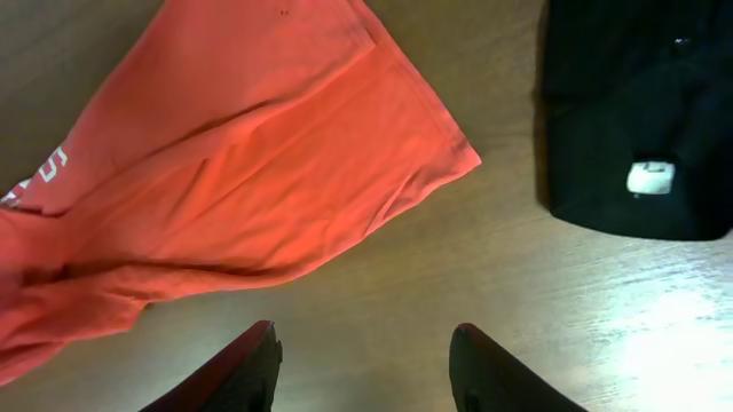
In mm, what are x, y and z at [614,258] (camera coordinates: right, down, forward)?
(224, 47, 328)

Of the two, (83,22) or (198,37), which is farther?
(83,22)

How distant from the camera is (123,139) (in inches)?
17.15

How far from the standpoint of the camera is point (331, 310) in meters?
0.400

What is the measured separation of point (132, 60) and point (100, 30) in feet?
0.181

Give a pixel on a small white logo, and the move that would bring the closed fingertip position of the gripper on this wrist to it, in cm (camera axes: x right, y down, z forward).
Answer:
(651, 177), offset (24.1, -5.7, 21.3)

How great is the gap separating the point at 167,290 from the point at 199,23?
0.301 metres

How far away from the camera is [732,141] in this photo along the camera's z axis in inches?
11.36

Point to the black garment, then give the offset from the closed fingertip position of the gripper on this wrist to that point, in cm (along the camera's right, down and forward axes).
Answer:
[630, 103], offset (21.6, -11.7, 20.2)

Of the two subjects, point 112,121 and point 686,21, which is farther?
point 112,121

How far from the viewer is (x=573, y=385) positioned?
351mm

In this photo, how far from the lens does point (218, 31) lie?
1.278ft

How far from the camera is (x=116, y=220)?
17.84 inches

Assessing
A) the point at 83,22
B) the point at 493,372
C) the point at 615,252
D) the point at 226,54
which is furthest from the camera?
the point at 83,22

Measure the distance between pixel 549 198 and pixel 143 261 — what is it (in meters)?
0.457

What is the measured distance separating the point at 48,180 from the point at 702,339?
2.383 ft

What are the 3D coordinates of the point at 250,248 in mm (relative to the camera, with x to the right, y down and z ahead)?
(-125, 49, 412)

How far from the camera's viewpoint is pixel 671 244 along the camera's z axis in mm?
316

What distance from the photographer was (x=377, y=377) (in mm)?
398
